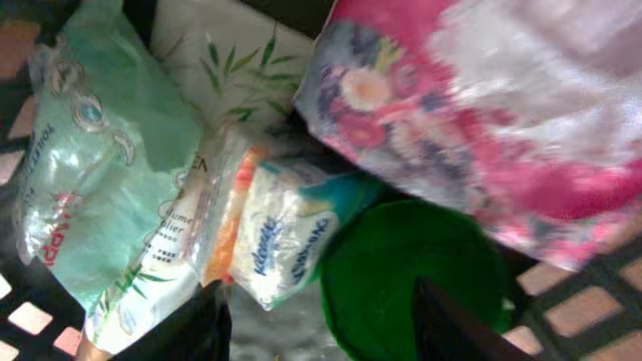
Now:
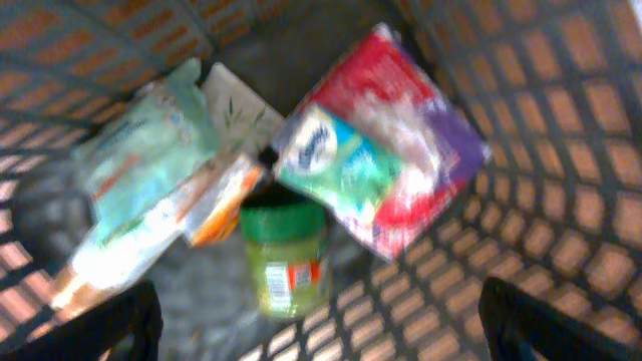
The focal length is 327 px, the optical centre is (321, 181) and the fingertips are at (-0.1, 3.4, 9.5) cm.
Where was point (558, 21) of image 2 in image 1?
out of view
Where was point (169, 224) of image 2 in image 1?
[179, 263]
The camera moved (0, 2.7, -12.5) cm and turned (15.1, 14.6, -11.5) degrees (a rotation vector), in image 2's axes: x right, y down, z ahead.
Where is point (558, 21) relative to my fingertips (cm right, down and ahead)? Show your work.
In image 1: out of view, so can't triangulate
Estimated depth ≈ 15.8 cm
Right of the camera ≈ 11.6 cm
Down from the camera ≈ -7.8 cm
Offset = (right, down, depth) - fingertips = (11.6, -7.8, 15.8) - (-0.1, 3.4, 9.5) = (11.7, -11.2, 6.3) cm
Is that point where the fingertips would close? no
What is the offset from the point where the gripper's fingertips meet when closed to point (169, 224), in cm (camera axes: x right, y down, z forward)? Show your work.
In image 1: (179, 263)
Lens distortion: small
With the camera's turn undone = (179, 263) rotated by (-15.1, -14.6, 11.5) degrees = (12, 338)
Parallax in x = 12 - 169 = -157 px
Pixels from centre = 12 - 321 = -309 px
Depth = (focal length * move right - pixels from centre * move ahead) / parallax = (327 * 0 - (-309) * (-12.5)) / (-157) = (0 - 3862.5) / (-157) = -3862.5 / (-157) = 24.6 cm
Right of the camera ≈ -11.6 cm
Down from the camera ≈ 3.3 cm
Offset = (right, down, depth) - fingertips = (-11.6, 3.3, 24.6) - (-0.1, 3.4, 9.5) = (-11.5, -0.1, 15.1) cm
Is that point where the fingertips would close? no
